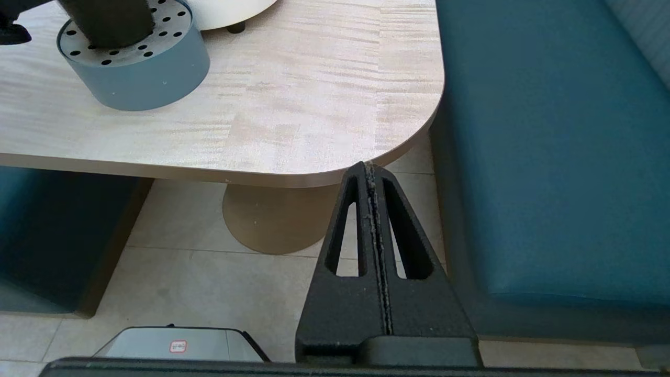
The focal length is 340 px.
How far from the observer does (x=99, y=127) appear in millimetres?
314

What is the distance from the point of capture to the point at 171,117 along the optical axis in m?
0.32

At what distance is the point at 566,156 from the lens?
0.67 m

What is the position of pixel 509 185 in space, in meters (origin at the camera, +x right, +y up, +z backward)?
(0.335, 0.008, -0.650)

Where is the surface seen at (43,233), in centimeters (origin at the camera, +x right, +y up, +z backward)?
(-62.4, -9.4, -71.1)

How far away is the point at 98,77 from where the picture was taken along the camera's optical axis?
11.42 inches

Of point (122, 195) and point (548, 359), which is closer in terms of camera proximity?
point (548, 359)

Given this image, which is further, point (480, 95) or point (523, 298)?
point (480, 95)

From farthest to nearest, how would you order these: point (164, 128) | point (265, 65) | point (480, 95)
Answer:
point (480, 95), point (265, 65), point (164, 128)

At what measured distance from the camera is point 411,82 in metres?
0.33

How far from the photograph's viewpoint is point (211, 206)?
3.558 ft

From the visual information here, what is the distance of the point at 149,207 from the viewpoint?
1093 mm

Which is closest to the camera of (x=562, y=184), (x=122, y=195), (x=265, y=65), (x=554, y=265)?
(x=265, y=65)

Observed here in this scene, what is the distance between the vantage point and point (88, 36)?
0.30 m

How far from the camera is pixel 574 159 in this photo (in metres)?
0.67

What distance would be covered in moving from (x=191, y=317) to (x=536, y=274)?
2.738 feet

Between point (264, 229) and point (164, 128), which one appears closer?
point (164, 128)

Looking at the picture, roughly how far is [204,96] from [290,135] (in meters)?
0.10

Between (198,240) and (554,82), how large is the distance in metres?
1.04

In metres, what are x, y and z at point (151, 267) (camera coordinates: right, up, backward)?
(-0.546, -0.231, -0.989)

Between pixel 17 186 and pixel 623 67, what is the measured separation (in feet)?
4.43

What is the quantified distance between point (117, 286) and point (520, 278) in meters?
1.03

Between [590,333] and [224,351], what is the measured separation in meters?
0.79
